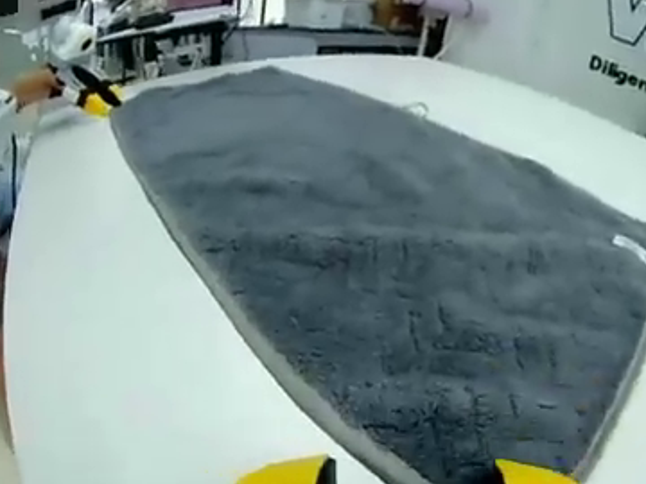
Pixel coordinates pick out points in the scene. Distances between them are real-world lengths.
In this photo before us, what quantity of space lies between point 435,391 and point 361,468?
43 mm

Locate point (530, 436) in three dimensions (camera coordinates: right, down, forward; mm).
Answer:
(76, 73, 113)

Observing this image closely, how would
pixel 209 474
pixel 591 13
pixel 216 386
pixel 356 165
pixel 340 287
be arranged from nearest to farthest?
pixel 209 474, pixel 216 386, pixel 340 287, pixel 356 165, pixel 591 13

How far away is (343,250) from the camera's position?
210mm

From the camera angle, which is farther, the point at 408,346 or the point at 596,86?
the point at 596,86

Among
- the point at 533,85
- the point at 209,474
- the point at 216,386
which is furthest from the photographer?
the point at 533,85

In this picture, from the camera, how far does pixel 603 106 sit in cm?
198.4

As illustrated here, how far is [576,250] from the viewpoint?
0.719 ft

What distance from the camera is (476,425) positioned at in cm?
12.0

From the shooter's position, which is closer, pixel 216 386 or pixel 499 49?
pixel 216 386

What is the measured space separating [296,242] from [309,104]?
294 mm

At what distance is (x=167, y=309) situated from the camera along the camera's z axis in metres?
0.176

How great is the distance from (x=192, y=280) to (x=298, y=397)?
91 millimetres

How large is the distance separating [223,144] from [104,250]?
0.165m

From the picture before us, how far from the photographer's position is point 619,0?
5.174 ft

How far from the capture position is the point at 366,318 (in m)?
0.170

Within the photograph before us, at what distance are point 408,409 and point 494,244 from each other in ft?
0.432

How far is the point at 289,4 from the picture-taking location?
8.008 ft

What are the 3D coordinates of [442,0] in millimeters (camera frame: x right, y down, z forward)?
(676, -1624, 2055)

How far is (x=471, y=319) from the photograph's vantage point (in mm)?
167

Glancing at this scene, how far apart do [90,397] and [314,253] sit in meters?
0.137

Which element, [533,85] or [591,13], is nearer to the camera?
[591,13]

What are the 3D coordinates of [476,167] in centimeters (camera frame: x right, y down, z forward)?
(13.4, -7.0, 31.7)
